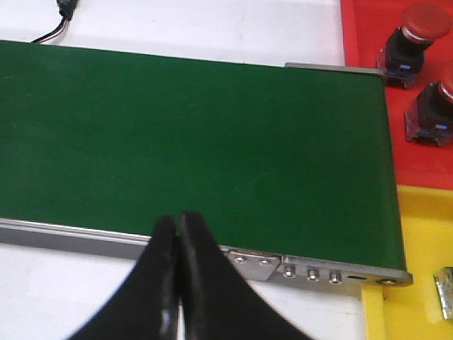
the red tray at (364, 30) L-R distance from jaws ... Right 19.4 cm
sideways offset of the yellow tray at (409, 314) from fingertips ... Right 16.7 cm
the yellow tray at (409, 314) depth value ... 30.7 cm
